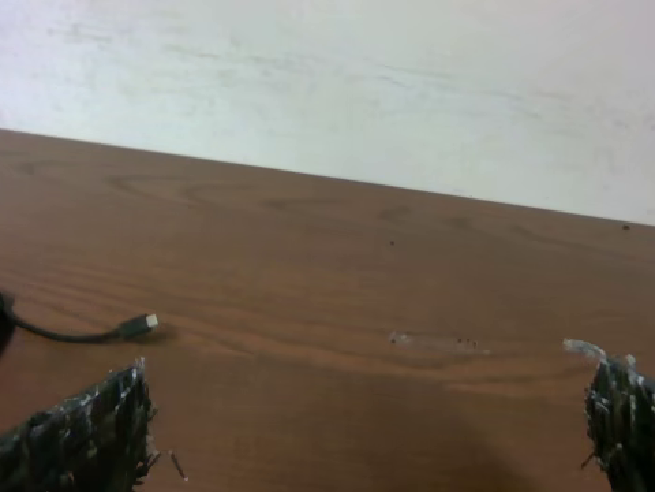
**Question:** How far off is the plug at 142,325 from whoever took this picture in inches?
**Answer:** It's 12.9 in away.

**Question:** What's the distance from my viewpoint to the surface at 264,224 in inches?
**Answer:** Depth: 19.3 in.

**Question:** The surface at 101,103 — depth in inches?
**Answer:** The camera is 24.0 in from the surface at 101,103.

**Question:** What's the distance to the surface at 135,241 from the camera position in inches?
**Answer:** Looks like 17.3 in.

